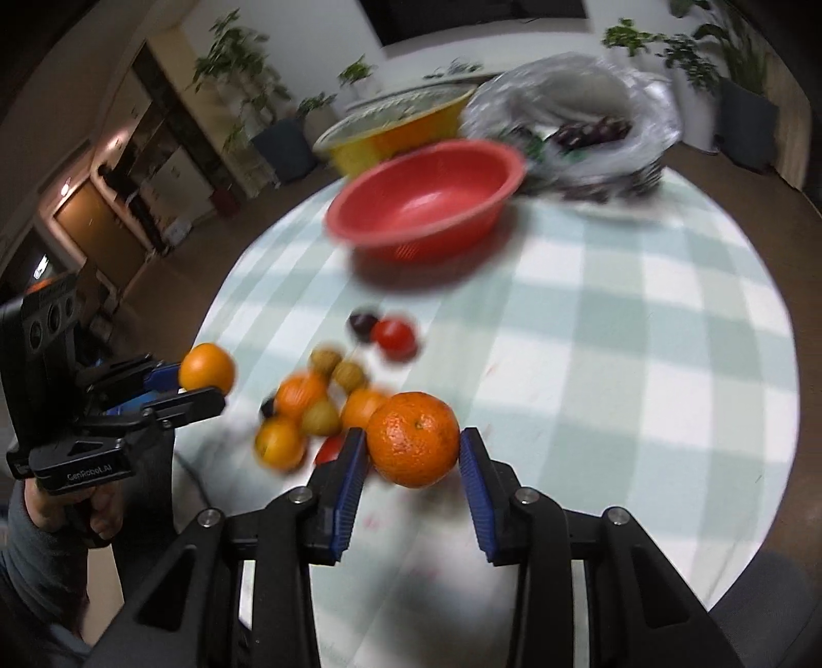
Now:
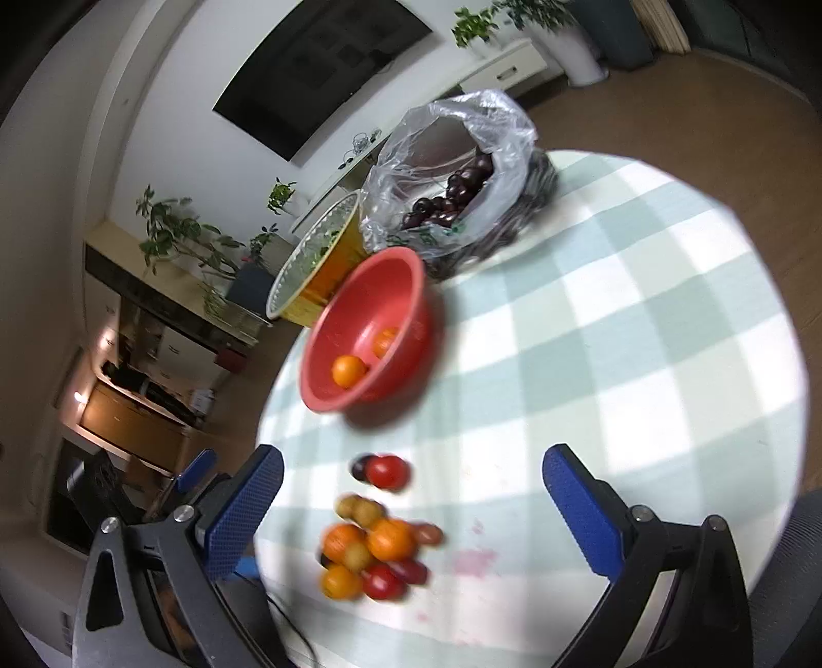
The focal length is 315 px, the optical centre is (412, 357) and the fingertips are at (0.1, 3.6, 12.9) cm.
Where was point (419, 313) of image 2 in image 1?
[497, 205]
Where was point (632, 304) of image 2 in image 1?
[694, 308]
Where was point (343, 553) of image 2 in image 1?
[302, 406]
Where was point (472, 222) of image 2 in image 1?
[588, 161]
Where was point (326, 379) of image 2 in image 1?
[358, 219]
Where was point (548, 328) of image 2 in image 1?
[616, 283]
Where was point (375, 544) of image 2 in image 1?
[349, 408]
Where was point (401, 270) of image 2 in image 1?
[489, 165]
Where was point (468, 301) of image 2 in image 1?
[544, 223]
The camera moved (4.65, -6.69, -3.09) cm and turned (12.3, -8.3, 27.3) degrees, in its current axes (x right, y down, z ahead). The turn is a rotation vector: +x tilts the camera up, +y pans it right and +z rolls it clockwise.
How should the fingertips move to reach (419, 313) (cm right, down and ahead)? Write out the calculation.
Same point in image 1: (497, 205)
Lens distortion: too large to triangulate
Depth by eye: about 25.5 cm
Right of the camera = (x - centre x) * depth / focal length = (419 - 412) * 25.5 / 315 = 0.6 cm
Down from the camera = (y - centre y) * depth / focal length = (313 - 357) * 25.5 / 315 = -3.6 cm
From the fingertips = (right, down, depth) - fingertips = (0.6, -3.6, 25.5) - (0.1, 3.6, 12.9) = (0.5, -7.2, 12.6) cm
Is that point where the fingertips would close? no
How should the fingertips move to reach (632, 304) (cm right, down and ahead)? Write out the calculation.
Same point in image 1: (694, 308)
Lens distortion: too large to triangulate
Depth by eye: about 17.9 cm
Right of the camera: about 15.4 cm
Down from the camera: about -3.7 cm
From the fingertips = (right, down, depth) - fingertips = (15.4, -3.7, 17.9) - (0.1, 3.6, 12.9) = (15.3, -7.3, 5.0) cm
Is that point where the fingertips would close? no
